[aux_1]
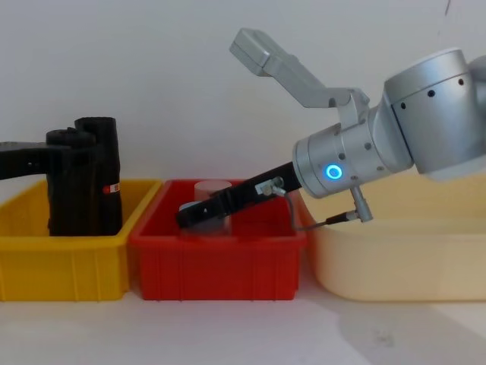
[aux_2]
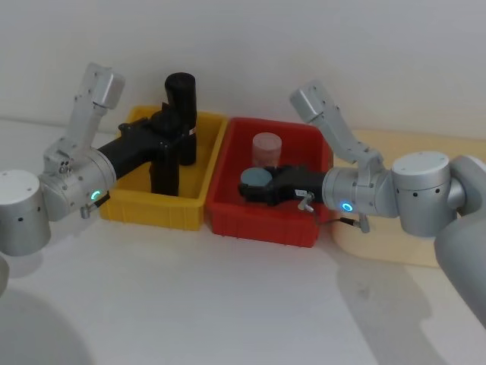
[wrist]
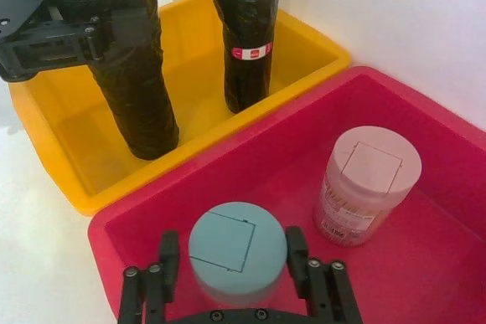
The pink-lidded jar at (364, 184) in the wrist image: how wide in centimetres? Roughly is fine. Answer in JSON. {"value_cm": 5}
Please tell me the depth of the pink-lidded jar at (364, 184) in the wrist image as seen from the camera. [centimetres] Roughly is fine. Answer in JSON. {"value_cm": 18}
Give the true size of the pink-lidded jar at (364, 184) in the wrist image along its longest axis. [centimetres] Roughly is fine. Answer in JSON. {"value_cm": 8}
